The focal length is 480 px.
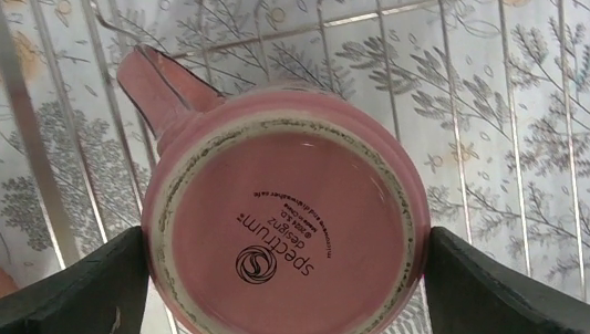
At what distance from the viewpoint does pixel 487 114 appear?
0.911ft

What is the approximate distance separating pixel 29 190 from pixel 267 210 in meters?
0.206

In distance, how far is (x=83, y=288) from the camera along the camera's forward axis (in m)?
0.095

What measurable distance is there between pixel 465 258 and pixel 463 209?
0.185m

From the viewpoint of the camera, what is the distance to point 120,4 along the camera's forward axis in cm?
26.3

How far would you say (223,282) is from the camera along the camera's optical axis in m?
0.141

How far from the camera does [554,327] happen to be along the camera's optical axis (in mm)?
72

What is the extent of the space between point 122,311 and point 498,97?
0.782 feet

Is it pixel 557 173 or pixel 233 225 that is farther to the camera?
pixel 557 173

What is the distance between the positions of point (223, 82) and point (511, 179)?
0.587 ft

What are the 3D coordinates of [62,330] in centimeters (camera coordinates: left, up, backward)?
(4.2, -3.0, -8.5)

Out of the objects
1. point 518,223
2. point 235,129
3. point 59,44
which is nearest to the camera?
point 235,129

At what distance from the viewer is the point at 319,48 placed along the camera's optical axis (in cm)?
26.9

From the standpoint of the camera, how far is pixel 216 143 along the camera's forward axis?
0.434 feet

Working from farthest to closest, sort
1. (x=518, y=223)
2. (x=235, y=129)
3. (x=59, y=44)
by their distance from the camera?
(x=518, y=223)
(x=59, y=44)
(x=235, y=129)

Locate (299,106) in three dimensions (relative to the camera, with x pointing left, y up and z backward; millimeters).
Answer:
(-1, 16, -132)

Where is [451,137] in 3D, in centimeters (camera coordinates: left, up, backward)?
(-9.1, 1.7, -28.0)

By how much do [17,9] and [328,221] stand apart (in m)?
0.229

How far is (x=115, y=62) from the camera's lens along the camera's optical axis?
0.268 meters

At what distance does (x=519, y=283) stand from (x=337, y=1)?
20.5 cm

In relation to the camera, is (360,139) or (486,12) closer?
(360,139)

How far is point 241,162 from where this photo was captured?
13.5 centimetres

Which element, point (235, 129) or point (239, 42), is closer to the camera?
point (235, 129)
